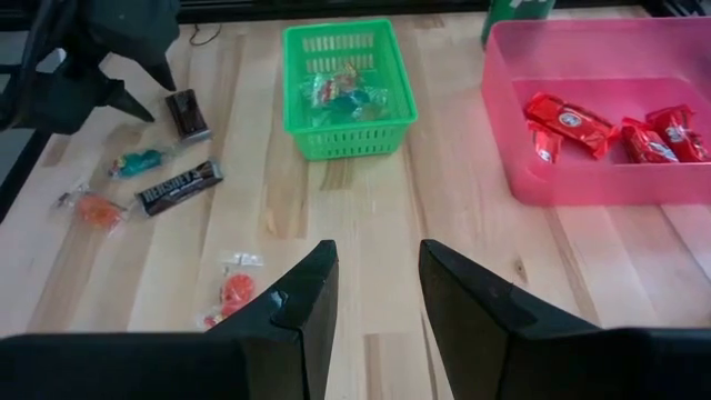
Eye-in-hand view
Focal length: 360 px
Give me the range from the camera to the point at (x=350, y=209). 0.321 m
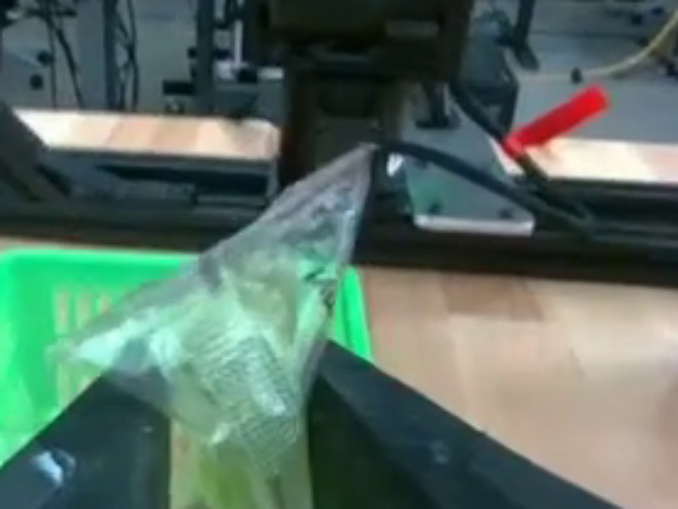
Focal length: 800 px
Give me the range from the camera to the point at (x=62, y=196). 0.353 m
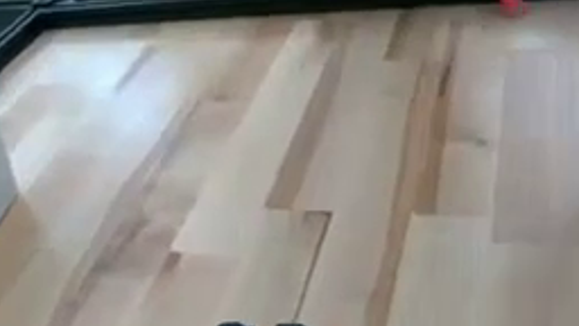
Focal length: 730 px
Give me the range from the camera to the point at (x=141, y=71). 0.628 m
